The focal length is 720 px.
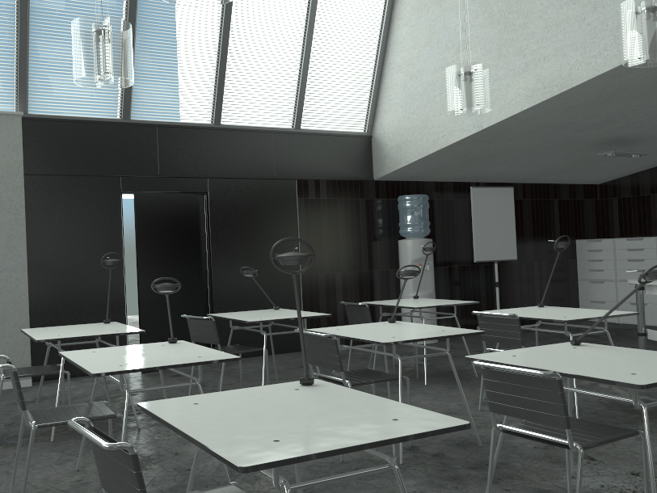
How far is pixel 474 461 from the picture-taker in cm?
384

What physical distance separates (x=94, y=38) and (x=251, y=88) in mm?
3650

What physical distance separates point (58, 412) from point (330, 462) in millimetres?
1446

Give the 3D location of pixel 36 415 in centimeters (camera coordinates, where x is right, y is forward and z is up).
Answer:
(-140, 342, -81)

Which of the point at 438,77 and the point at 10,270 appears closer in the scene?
the point at 10,270

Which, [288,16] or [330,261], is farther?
[330,261]

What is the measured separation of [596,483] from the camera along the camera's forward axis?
3.44 meters

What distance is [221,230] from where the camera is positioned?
305 inches

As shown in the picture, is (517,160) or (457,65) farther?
(517,160)

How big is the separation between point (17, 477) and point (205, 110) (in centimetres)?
474

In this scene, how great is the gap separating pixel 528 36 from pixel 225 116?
325cm

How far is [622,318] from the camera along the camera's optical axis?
9.83 meters

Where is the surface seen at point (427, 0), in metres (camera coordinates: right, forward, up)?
(1.08, 7.83, 2.69)

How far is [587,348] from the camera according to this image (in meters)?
3.32

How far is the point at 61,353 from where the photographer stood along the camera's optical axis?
3792mm

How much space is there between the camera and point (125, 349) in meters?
3.87

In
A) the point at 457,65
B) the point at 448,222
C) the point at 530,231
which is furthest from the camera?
the point at 530,231

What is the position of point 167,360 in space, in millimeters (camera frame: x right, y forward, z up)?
(-765, 3394, -543)

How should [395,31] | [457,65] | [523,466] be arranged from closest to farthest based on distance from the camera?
[523,466], [457,65], [395,31]

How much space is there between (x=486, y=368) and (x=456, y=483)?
953 millimetres

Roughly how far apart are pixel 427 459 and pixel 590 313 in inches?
67.7

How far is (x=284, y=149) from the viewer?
26.8 ft

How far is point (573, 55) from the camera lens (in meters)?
6.15
